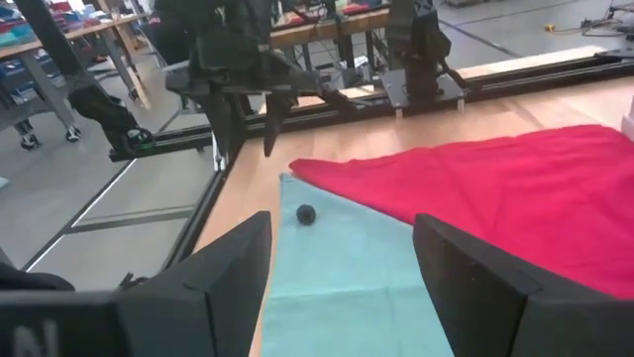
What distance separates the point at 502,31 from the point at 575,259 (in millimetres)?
4513

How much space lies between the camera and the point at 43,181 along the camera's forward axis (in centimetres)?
295.9

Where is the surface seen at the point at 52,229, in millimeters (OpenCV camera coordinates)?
(-1841, 365, 2205)

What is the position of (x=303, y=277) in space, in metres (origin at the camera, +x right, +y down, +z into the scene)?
(-0.013, 0.100, 0.320)

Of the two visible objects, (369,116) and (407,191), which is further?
(369,116)

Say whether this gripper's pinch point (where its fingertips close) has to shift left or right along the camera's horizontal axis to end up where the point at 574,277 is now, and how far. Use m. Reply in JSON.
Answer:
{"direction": "right", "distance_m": 0.200}

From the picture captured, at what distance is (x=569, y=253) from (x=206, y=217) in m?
0.418

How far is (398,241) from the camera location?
0.331 meters

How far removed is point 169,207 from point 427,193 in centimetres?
209.9

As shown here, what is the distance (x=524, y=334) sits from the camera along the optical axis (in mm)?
60

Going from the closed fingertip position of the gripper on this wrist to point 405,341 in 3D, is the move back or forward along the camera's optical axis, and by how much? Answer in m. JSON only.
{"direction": "forward", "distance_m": 0.137}

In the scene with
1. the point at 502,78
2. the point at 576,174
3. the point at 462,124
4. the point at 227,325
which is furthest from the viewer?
the point at 502,78

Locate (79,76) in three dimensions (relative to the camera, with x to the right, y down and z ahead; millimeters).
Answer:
(-445, -188, 596)

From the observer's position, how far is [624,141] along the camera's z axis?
391 millimetres

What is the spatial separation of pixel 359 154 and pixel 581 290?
44.7 cm

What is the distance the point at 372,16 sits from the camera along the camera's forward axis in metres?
1.672

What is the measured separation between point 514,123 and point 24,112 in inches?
185.81

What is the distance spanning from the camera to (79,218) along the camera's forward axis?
227.2 centimetres

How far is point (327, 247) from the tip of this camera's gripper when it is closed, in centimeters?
24.5

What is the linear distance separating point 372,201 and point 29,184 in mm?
3758

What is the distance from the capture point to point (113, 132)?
647 millimetres

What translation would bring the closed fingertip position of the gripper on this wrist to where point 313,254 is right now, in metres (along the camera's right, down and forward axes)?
(-0.014, 0.064, 0.234)

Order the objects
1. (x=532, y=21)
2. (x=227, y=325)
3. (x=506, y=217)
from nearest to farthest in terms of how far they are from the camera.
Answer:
(x=227, y=325)
(x=506, y=217)
(x=532, y=21)

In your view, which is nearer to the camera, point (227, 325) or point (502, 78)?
point (227, 325)

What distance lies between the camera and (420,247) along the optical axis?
0.105 meters

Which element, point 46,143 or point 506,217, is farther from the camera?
point 46,143

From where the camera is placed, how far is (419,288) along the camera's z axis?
282 mm
